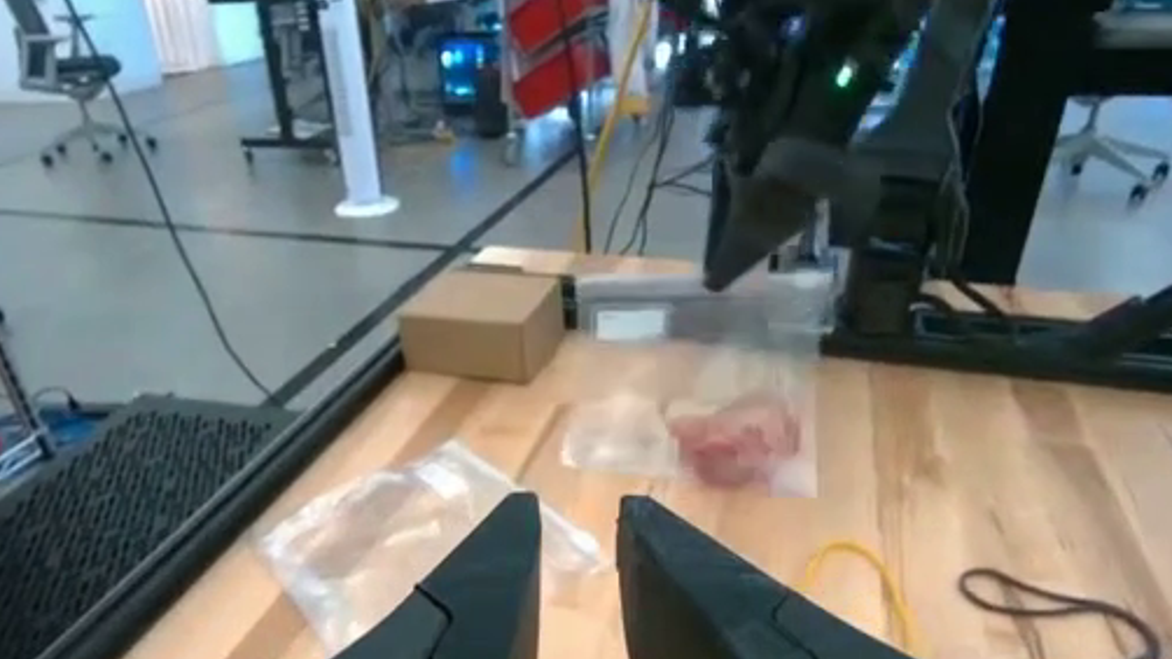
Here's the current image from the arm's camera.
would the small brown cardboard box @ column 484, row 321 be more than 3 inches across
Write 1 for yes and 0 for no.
1
